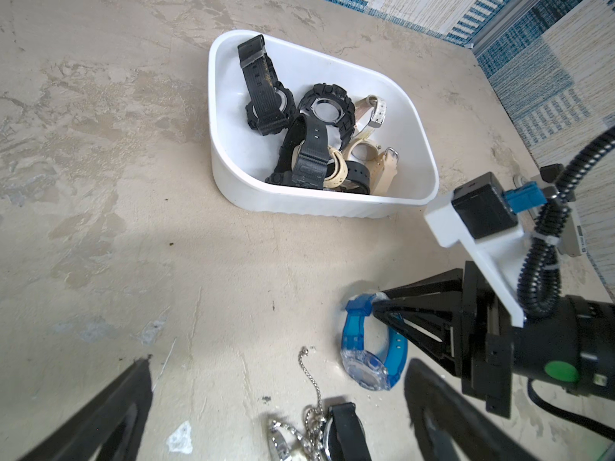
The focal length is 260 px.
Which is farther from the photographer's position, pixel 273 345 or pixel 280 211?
pixel 280 211

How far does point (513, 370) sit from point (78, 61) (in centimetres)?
42.7

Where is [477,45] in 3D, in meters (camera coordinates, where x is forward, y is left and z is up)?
(0.685, -0.421, 0.436)

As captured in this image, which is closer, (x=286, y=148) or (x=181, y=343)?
(x=181, y=343)

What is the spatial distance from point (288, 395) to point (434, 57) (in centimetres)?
65.9

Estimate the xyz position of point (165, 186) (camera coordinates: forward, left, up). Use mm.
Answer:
(216, 127, 37)

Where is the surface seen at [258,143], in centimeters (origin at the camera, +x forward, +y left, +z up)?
(27.2, 5.5, 8.8)

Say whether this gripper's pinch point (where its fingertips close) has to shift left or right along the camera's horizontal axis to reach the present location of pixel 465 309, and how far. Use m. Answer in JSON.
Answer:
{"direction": "right", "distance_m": 0.125}

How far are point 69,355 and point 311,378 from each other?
0.576 feet

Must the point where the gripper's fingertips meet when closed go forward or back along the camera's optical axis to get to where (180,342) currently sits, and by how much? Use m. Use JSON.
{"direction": "forward", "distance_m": 0.089}

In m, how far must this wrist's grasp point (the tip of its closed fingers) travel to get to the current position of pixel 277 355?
0.130

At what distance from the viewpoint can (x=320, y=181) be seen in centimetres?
21.6

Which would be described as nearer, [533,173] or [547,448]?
[547,448]

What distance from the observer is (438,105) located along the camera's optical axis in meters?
0.501

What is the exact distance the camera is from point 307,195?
19.9cm

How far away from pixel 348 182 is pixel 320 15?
13.57 inches

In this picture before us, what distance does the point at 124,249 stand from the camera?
0.186 meters

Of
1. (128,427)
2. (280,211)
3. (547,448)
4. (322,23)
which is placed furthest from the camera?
(322,23)

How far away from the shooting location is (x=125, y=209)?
0.194m

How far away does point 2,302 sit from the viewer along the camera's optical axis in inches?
5.68

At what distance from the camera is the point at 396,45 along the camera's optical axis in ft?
1.686

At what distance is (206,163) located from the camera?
241 mm

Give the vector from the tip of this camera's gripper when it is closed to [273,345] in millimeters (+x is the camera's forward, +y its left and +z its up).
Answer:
(120, 19, -42)

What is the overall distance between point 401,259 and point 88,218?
311 millimetres

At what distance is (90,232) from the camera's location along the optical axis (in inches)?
7.01

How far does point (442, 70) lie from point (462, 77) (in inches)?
2.46

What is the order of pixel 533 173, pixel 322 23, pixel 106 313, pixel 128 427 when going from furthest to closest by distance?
1. pixel 533 173
2. pixel 322 23
3. pixel 106 313
4. pixel 128 427
